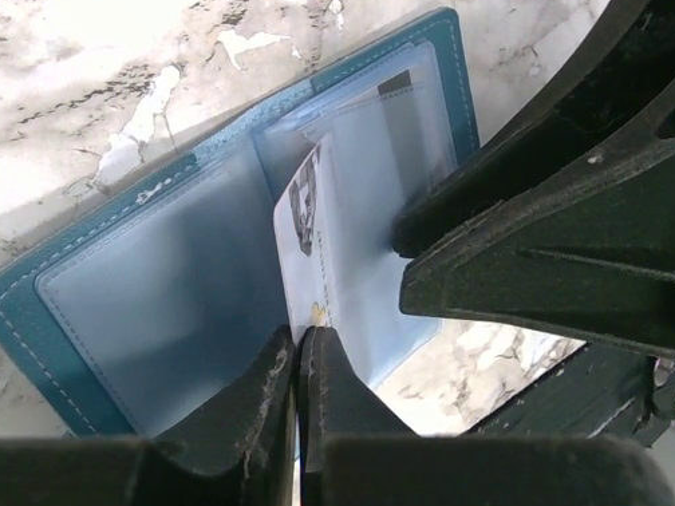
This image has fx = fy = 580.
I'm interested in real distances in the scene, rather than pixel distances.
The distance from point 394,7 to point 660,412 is 350 mm.
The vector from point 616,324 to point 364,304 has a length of 73 mm.
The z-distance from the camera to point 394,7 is 179 mm.
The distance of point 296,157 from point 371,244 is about 40 mm.
